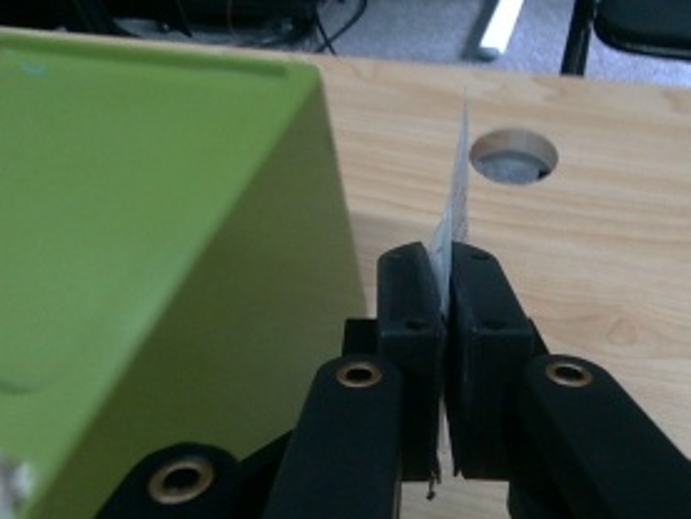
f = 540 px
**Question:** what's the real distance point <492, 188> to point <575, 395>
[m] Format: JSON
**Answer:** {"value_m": 0.241}

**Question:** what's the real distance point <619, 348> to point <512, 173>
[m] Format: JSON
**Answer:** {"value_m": 0.137}

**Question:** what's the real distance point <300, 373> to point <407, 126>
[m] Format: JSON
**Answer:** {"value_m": 0.203}

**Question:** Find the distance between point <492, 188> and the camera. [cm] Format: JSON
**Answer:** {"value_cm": 29.3}

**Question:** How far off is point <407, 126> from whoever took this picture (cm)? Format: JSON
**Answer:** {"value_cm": 33.6}

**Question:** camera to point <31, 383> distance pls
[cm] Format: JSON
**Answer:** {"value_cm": 10.3}

